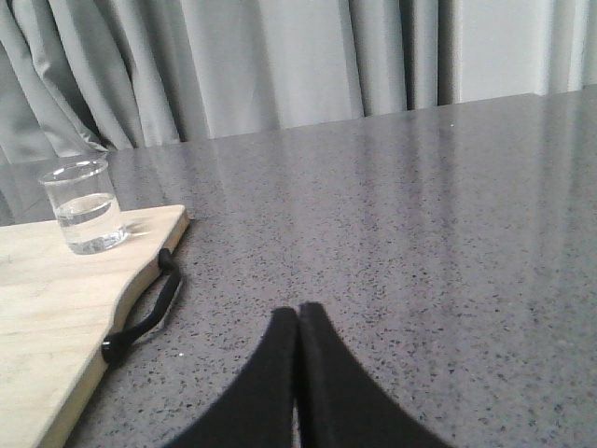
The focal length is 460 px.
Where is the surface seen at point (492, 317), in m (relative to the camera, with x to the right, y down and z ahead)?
(0.101, 0.055, 0.244)

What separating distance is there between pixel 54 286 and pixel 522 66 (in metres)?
0.673

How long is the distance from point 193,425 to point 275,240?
0.300m

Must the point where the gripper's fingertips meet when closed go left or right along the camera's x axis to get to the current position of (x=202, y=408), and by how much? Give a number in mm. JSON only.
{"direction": "left", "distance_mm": 47}

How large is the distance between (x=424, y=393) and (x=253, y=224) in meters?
0.232

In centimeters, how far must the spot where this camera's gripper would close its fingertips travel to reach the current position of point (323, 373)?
3.6

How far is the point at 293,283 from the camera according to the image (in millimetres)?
304

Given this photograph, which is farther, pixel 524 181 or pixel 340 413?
pixel 524 181

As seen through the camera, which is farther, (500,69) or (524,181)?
(500,69)

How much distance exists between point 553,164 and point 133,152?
57.9 cm

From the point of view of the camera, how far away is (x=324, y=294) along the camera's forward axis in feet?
0.939

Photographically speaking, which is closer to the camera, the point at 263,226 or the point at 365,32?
the point at 263,226

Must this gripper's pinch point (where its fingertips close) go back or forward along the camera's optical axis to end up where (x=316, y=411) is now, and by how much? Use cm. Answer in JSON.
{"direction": "back", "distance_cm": 4.7}

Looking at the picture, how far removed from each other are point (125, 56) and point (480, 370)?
69.3 centimetres

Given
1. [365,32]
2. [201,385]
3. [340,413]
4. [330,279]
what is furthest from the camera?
[365,32]

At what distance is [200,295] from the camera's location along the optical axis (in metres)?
0.308

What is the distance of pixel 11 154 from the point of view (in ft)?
2.469

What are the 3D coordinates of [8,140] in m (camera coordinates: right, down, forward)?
(-0.471, -0.118, 0.740)

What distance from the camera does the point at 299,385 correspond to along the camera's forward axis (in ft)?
0.297

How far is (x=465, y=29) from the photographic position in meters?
0.659

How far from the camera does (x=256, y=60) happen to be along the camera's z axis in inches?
27.48

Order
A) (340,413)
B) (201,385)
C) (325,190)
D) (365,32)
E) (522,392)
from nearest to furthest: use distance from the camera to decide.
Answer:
1. (340,413)
2. (522,392)
3. (201,385)
4. (325,190)
5. (365,32)

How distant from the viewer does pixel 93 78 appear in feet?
2.273

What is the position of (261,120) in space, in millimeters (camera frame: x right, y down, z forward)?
(-65, -150, 733)

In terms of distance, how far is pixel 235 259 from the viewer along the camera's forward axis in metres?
0.347

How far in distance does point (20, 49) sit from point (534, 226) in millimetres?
723

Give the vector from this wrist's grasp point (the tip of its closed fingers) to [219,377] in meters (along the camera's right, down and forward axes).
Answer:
(-0.042, 0.051, 0.115)
